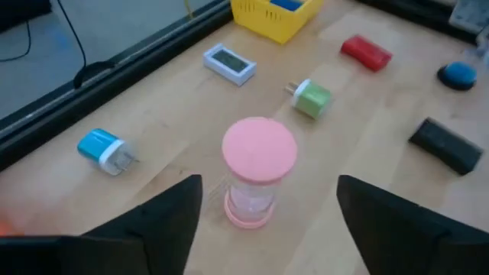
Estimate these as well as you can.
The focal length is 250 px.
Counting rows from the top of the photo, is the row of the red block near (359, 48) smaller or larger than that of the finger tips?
smaller
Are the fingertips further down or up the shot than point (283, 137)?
down
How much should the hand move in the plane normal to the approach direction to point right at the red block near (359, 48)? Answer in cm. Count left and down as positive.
(-14.7, -5.9)
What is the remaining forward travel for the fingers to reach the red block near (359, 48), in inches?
10.7
